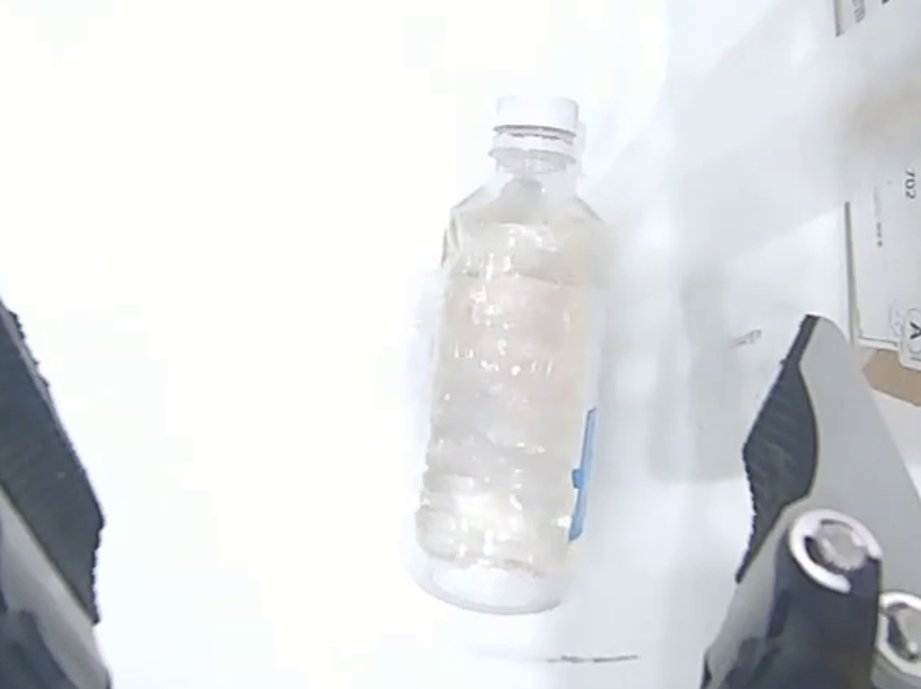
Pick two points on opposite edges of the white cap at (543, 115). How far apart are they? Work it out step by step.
Real size ≈ 3.2 cm
Opposite edges: (497, 109), (578, 120)
Size in the image = sqrt((578 - 497)^2 + (120 - 109)^2) = 82 px
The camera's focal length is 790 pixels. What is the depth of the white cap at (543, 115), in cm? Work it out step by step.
Depth = focal length * real size / size in the image = 790 * 3.2 / 82 = 30.8 cm
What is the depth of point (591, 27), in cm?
31.1
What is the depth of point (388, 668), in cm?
33.3
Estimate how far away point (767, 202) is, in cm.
30.8
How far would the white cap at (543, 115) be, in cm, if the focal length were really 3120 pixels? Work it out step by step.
Depth = focal length * real size / size in the image = 3120 * 3.2 / 82 = 121.8 cm
